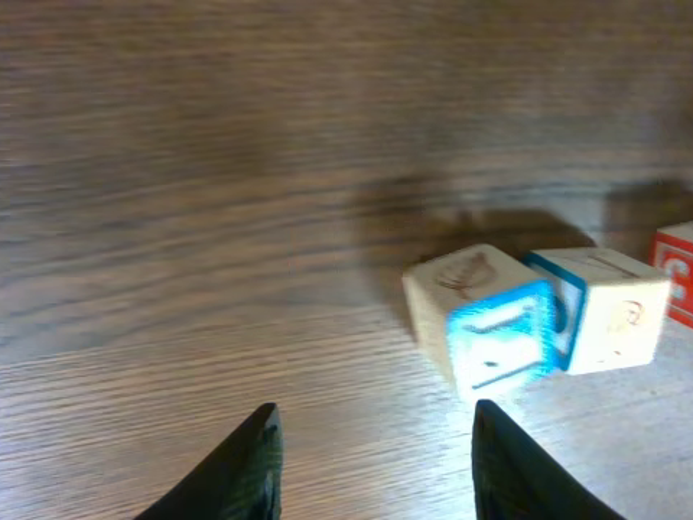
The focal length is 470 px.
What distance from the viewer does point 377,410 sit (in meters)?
0.158

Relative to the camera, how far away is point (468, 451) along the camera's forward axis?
17.5 centimetres

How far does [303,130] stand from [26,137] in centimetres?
6.2

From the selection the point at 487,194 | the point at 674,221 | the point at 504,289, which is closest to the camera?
the point at 504,289

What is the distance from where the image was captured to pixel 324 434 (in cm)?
15.6

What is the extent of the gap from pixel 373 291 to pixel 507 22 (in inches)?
3.33

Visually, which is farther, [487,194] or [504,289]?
[487,194]

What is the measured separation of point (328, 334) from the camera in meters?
0.144

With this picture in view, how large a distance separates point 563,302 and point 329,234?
7.0 cm

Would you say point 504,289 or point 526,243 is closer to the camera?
point 504,289

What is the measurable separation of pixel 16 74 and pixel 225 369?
8.7 cm

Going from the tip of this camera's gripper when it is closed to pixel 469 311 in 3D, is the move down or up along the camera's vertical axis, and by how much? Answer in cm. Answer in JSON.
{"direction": "up", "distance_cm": 2.1}

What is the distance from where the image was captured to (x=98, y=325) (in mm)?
127

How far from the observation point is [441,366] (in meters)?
0.132

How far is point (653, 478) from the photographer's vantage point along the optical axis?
210mm

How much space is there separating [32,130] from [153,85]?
0.093ft

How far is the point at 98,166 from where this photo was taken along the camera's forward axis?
0.115 m

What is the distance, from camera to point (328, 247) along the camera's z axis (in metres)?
0.135

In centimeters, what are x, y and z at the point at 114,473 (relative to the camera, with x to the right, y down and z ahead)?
(-6.8, 6.3, 14.3)

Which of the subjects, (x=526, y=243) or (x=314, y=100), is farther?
(x=526, y=243)

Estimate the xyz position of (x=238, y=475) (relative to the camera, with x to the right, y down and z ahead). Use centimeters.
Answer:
(-1.6, 3.1, 6.9)

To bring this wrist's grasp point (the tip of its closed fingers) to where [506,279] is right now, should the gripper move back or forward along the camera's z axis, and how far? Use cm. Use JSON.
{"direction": "forward", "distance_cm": 2.7}

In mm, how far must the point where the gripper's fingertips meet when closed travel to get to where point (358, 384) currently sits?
58

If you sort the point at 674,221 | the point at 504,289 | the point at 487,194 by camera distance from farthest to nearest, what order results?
the point at 674,221 → the point at 487,194 → the point at 504,289

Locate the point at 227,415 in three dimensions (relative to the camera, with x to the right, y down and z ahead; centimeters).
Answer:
(-3.6, 4.7, 14.5)

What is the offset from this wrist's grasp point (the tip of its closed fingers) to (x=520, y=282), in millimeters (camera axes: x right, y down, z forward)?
(39, -28, 25)

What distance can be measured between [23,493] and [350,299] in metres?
0.107
